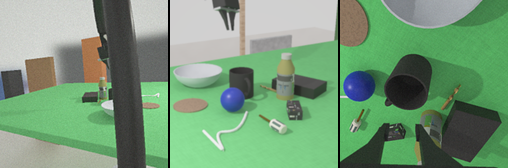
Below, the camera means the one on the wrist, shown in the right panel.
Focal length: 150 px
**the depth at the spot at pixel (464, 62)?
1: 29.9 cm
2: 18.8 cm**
1: 29.9 cm

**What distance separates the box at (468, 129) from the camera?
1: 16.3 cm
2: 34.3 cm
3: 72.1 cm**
2: 34.3 cm

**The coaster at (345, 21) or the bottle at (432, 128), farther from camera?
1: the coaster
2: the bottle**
2: the bottle

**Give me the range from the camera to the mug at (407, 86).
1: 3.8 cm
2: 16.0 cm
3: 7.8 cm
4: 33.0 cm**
4: 33.0 cm

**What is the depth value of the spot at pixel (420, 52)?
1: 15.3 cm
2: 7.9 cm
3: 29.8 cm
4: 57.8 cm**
3: 29.8 cm

